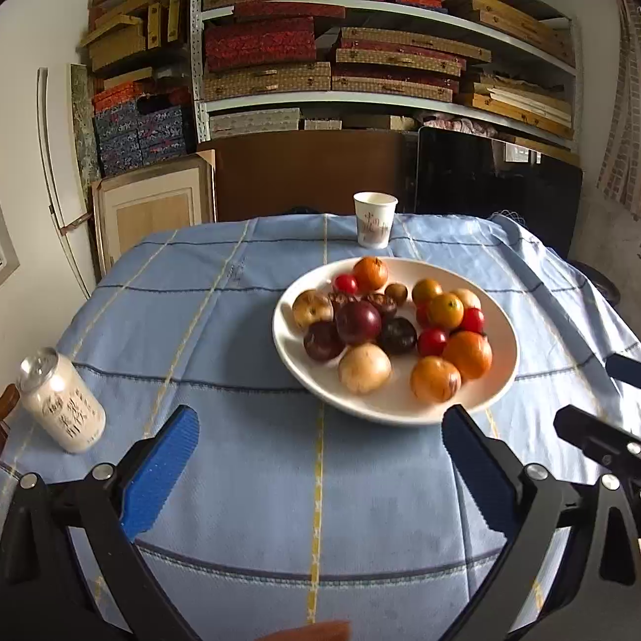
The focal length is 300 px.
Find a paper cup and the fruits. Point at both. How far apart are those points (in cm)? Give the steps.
Paper cup: at (374, 219), depth: about 46.3 cm
Fruits: at (392, 328), depth: about 29.5 cm
Offset across the image: about 17.5 cm
Depth offset = 46.3 - 29.5 = 16.8 cm
Straight-line distance = sqrt(offset across the image^2 + depth offset^2) = sqrt(17.5^2 + 16.8^2) = 24.3 cm
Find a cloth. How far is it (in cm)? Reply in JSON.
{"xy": [234, 444], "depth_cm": 23.1}
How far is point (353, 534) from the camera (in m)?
0.174
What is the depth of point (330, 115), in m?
1.131
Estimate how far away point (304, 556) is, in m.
0.161
